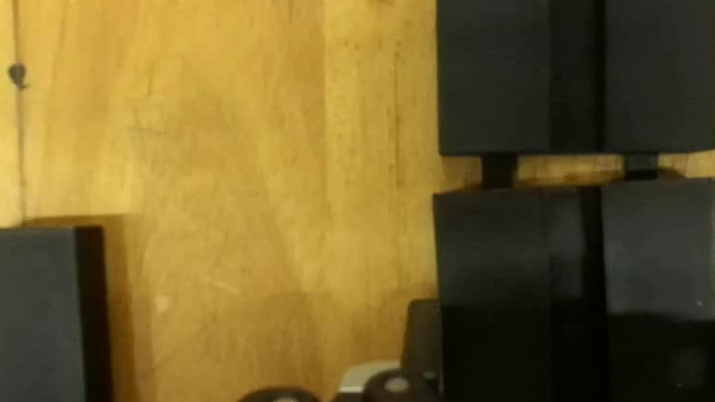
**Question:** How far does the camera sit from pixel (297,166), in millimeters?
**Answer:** 177 mm

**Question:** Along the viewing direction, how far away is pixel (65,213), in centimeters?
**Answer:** 18.5 cm

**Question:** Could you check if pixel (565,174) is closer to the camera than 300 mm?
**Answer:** Yes

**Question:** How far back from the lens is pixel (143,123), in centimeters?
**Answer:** 18.2 cm

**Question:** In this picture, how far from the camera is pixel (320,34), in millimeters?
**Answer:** 176 mm

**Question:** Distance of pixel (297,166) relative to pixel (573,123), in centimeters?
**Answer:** 6.8 cm

